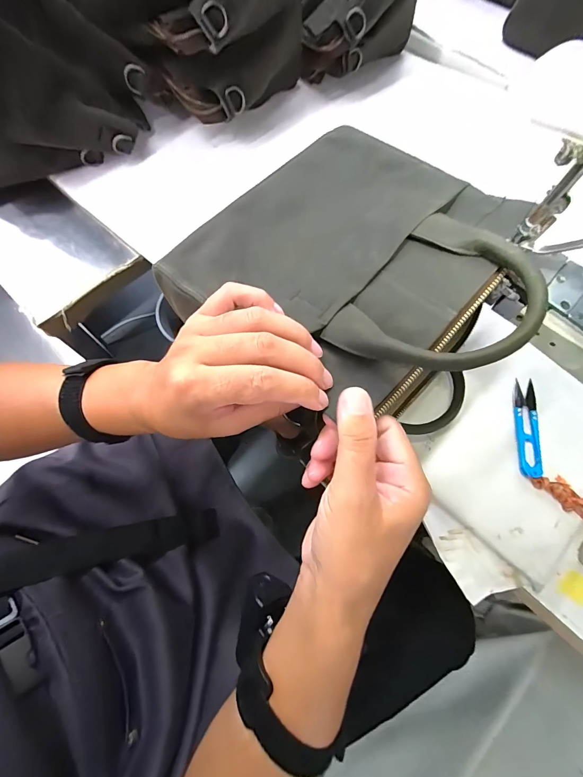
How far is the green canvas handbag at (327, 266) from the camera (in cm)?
24.7
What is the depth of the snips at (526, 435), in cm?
33.1
